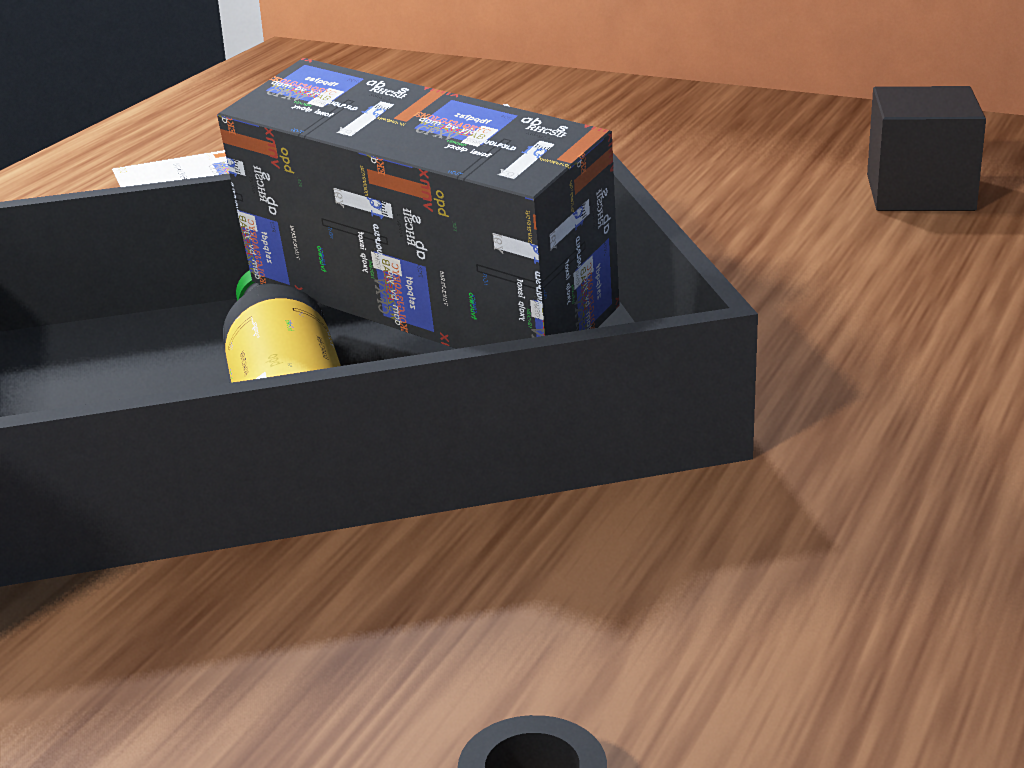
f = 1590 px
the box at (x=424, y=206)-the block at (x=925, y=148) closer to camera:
The box.
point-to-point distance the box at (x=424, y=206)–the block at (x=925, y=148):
38.4 centimeters.
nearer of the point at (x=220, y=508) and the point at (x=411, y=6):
The point at (x=220, y=508).
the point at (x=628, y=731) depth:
57.5 centimeters.
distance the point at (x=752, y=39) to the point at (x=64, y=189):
51.6 centimeters.
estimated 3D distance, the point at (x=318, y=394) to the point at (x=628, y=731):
19.6 centimeters.
